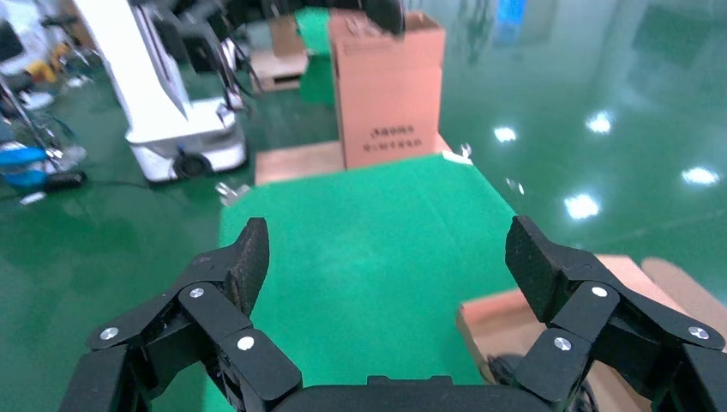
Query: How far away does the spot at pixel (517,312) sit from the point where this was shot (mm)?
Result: 562mm.
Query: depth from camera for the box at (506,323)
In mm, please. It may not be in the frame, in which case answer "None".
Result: 554mm.
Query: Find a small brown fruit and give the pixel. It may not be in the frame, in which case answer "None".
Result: None
